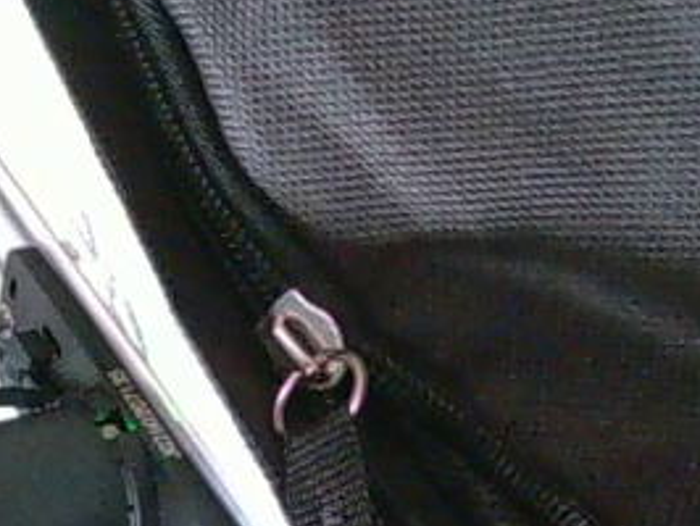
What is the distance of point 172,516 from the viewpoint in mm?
351

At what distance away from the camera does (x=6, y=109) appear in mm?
414

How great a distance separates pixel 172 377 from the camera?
1.146 feet

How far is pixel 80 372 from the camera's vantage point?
0.39m
